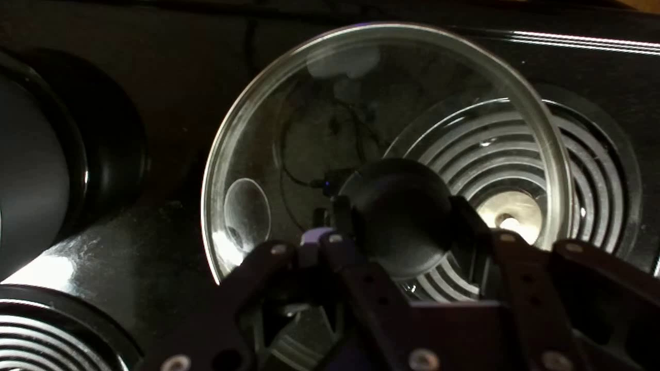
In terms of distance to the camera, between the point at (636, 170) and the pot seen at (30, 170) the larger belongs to the point at (636, 170).
